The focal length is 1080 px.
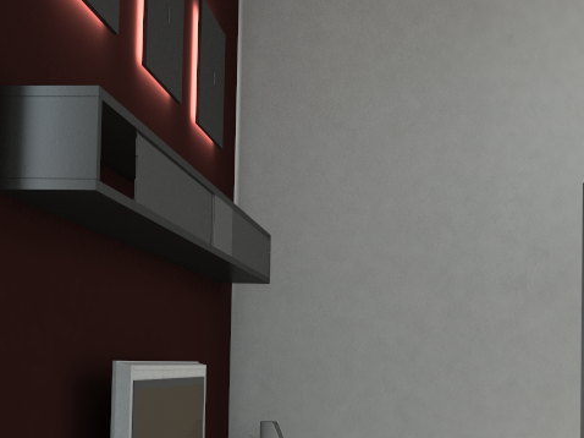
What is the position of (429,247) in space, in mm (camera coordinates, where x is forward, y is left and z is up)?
(6972, -887, -186)

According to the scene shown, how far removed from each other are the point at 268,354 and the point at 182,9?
251 centimetres

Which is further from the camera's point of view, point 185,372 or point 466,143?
point 466,143

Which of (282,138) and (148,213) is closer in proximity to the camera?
(148,213)

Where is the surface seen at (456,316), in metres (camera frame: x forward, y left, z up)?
(6.89, -1.05, -0.62)

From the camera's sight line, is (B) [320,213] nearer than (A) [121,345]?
No

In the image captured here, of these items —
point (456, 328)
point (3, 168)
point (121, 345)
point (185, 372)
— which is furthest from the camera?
point (456, 328)

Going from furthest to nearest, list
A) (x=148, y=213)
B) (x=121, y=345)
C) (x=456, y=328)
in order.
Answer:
(x=456, y=328) → (x=121, y=345) → (x=148, y=213)

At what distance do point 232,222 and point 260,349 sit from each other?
1.85 m

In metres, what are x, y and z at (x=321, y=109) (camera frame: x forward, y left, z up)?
(7.17, -0.20, 0.71)

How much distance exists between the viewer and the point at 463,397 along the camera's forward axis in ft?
22.4

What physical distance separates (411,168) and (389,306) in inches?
35.7

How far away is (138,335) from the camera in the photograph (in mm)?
4746

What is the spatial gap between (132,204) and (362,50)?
396 cm

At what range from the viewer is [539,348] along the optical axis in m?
6.80

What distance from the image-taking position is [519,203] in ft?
22.8

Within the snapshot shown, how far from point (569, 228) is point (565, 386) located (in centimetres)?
101

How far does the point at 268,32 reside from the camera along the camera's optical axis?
287 inches

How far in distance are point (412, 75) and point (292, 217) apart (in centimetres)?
121

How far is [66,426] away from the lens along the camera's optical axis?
378 cm

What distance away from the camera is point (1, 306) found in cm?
321

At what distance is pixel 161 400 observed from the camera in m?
4.34

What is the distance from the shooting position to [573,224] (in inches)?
271
